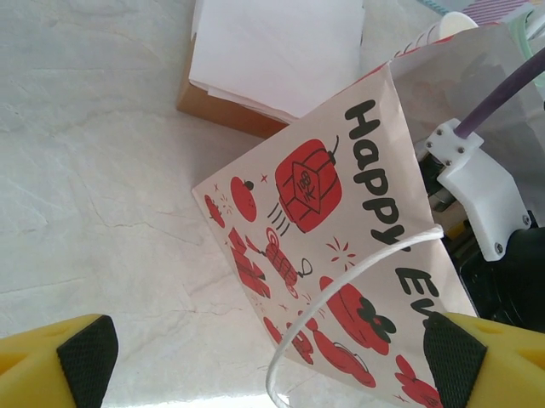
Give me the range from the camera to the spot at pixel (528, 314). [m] 0.166 m
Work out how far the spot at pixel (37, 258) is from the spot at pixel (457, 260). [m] 0.320 m
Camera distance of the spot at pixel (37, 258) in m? 0.286 m
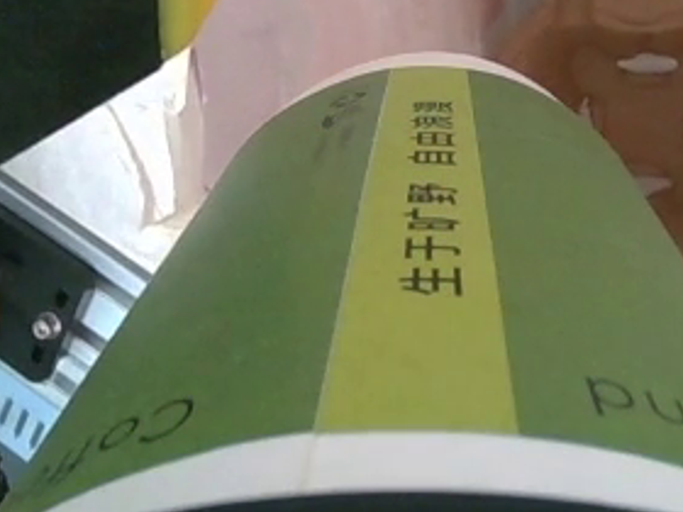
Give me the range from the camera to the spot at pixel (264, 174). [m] 0.106 m
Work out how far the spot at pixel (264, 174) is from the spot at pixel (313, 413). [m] 0.048 m
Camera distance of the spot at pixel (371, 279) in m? 0.077 m
